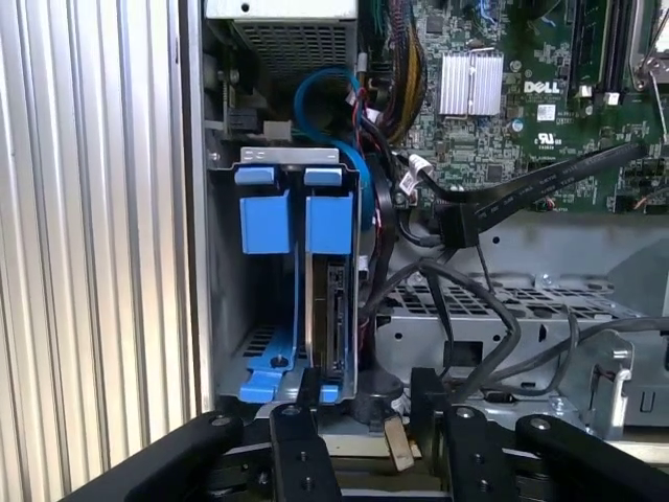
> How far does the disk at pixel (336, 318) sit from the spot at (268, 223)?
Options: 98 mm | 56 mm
56 mm
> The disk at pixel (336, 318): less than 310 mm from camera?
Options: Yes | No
Yes
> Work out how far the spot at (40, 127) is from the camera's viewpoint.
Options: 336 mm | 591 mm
336 mm
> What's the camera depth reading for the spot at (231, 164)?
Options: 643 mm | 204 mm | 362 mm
204 mm
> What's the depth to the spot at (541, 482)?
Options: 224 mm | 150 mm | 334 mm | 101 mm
101 mm
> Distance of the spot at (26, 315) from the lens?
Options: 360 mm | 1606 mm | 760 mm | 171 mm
360 mm
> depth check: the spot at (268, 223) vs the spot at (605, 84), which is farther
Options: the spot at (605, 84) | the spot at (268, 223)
the spot at (605, 84)
